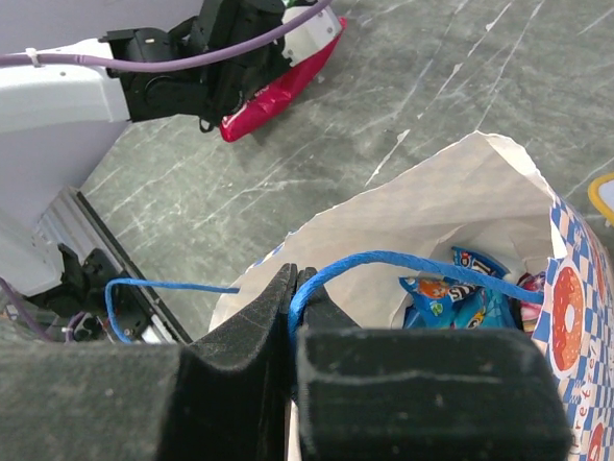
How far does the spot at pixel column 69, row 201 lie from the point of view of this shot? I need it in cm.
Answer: 82.2
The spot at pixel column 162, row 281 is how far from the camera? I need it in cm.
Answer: 66.6
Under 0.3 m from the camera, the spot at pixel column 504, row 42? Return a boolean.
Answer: False
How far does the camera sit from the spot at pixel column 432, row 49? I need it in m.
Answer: 0.576
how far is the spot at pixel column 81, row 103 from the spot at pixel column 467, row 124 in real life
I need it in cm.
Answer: 44.0
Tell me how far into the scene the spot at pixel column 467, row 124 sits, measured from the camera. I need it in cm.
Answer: 52.4
